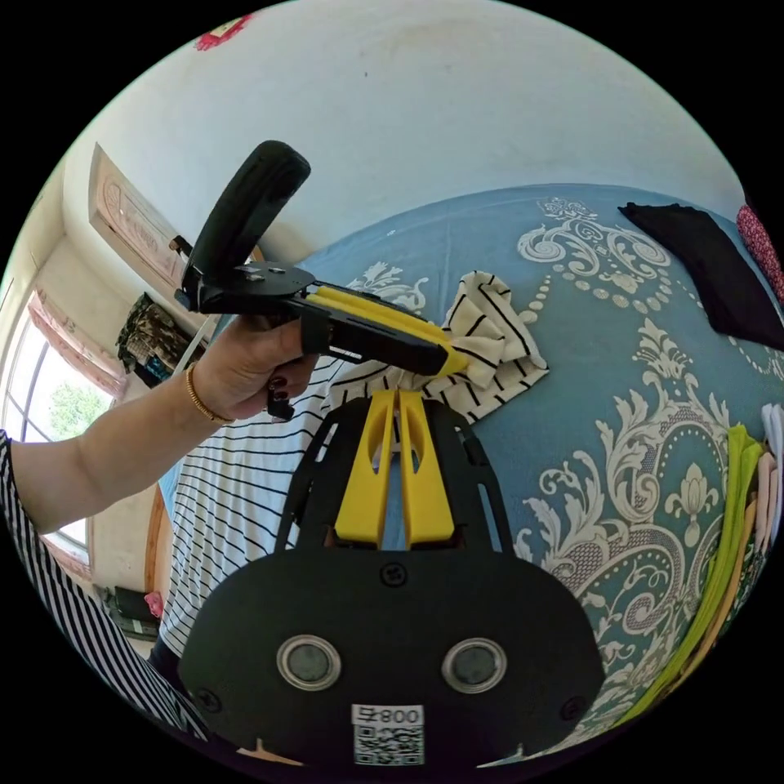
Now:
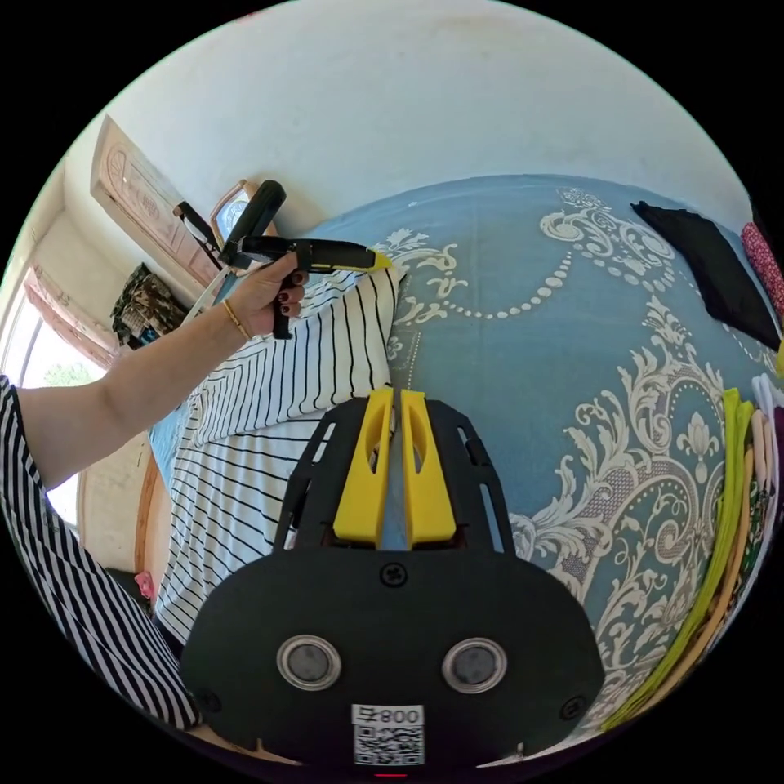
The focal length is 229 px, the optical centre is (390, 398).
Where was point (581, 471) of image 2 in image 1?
[540, 546]
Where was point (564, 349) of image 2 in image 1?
[534, 402]
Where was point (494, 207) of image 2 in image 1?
[471, 229]
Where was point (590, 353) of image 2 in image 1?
[565, 404]
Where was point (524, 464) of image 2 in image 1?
hidden
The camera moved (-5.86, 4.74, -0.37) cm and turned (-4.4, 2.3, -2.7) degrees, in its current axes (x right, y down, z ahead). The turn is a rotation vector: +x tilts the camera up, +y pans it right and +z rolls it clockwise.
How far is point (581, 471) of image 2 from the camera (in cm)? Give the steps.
Same point in image 1: (540, 546)
Lens distortion: too large to triangulate
Depth by eye ≈ 15.2 cm
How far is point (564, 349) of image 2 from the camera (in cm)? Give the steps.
Same point in image 1: (534, 402)
Lens distortion: too large to triangulate
Depth by eye ≈ 20.2 cm
